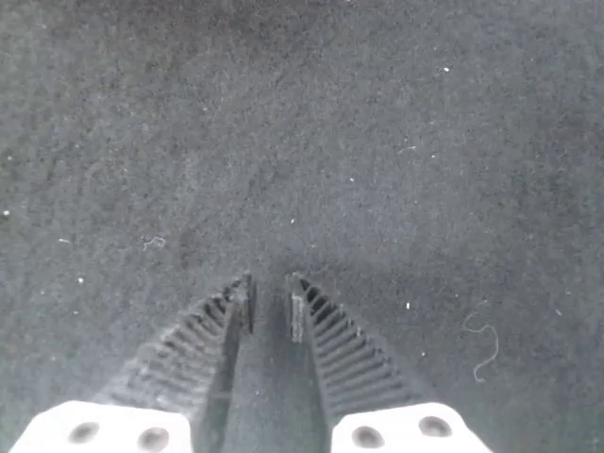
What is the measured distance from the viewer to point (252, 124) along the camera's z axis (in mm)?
146

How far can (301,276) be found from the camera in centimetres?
12.9

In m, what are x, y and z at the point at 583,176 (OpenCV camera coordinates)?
(0.101, -0.016, 0.151)

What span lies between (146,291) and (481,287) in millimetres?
112

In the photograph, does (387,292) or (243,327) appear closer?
(243,327)

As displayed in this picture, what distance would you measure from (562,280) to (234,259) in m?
0.112

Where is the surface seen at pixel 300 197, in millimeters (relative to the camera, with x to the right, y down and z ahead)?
(1, -8, 145)

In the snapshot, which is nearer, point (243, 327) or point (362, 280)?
point (243, 327)

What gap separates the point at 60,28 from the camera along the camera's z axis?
5.75 inches

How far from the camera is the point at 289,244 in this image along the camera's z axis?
0.472 feet

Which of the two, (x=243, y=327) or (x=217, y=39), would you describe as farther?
(x=217, y=39)

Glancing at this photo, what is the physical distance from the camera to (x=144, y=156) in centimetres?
14.4

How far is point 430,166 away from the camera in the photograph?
0.148 m

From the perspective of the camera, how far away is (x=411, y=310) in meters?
0.145

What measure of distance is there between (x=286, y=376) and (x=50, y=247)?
87mm

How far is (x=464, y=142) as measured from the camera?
0.149 m

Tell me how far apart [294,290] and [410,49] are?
0.094 meters

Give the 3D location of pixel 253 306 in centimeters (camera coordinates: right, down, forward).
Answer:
(-1.3, 2.5, 12.7)

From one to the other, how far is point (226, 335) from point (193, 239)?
0.050m

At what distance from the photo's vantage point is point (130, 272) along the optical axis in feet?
0.462

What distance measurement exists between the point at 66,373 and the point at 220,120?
0.096 metres
